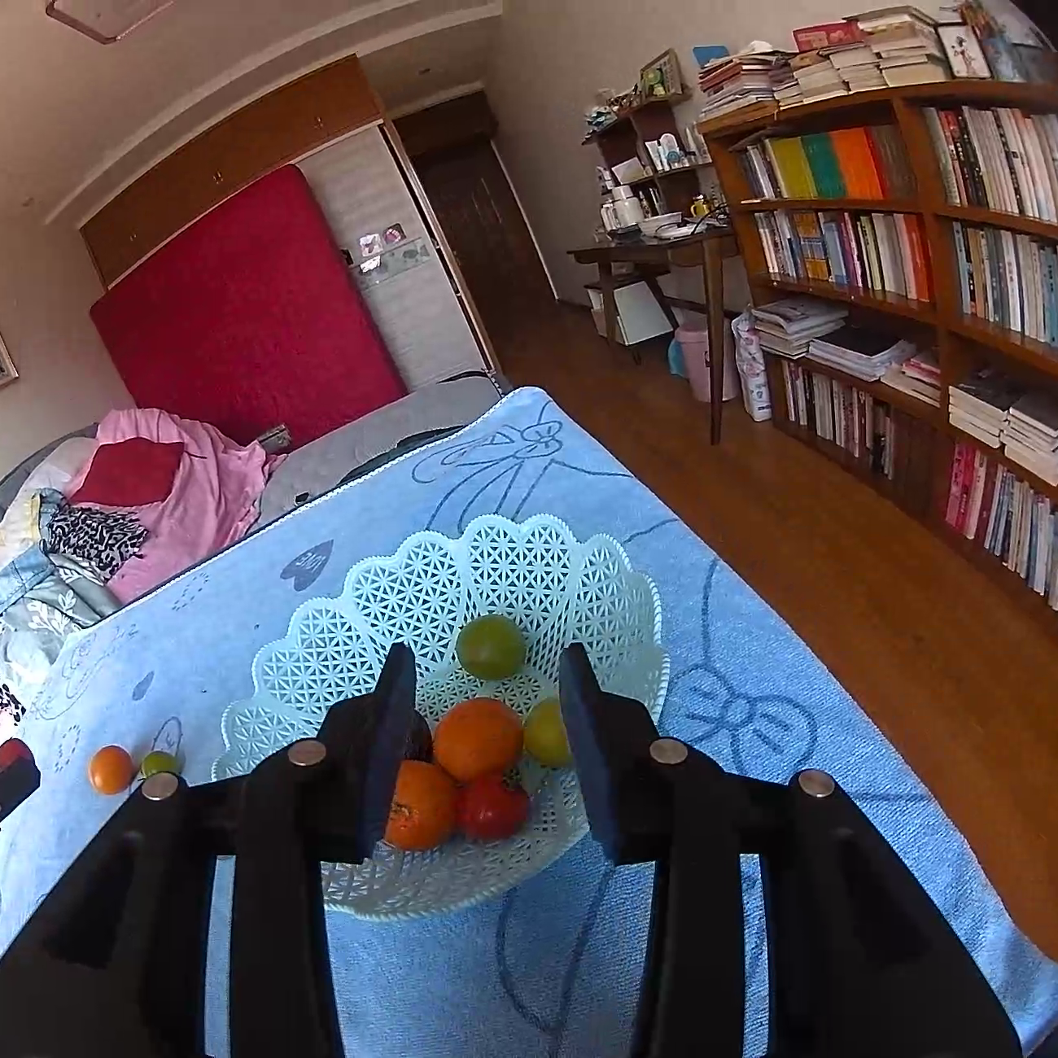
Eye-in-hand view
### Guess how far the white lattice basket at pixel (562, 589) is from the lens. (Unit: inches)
10.1 inches

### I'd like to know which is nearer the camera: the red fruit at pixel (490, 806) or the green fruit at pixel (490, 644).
the red fruit

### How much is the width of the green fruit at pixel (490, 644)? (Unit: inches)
1.4 inches

